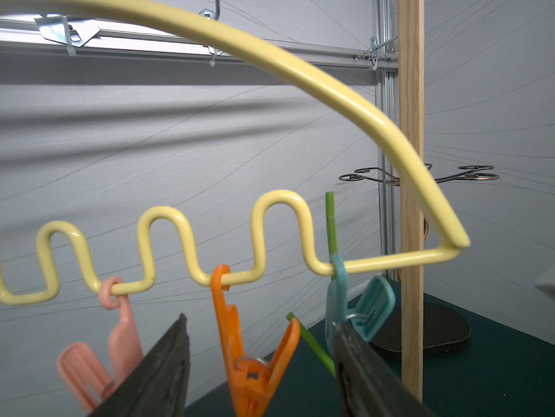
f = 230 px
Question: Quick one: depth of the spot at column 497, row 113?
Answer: 496 mm

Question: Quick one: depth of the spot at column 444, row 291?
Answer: 658 mm

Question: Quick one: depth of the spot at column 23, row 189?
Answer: 276 mm

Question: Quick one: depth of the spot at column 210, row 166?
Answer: 412 mm

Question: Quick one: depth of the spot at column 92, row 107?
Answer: 303 mm

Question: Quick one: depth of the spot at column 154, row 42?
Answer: 286 mm

